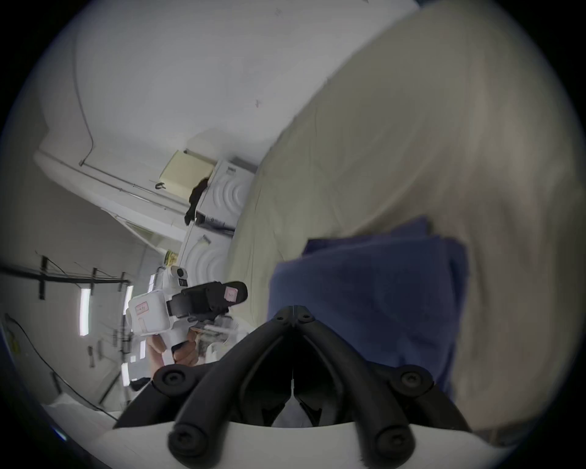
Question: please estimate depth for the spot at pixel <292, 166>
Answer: Roughly 47 cm

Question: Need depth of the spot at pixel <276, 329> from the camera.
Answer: Roughly 8 cm

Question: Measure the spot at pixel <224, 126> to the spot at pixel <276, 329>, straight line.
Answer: Roughly 152 cm

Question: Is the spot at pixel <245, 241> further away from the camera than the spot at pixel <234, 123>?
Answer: No

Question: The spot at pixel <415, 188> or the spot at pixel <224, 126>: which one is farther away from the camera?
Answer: The spot at pixel <224, 126>

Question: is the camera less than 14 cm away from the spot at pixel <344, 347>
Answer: Yes

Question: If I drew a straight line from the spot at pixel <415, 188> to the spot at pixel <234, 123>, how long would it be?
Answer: Roughly 142 cm

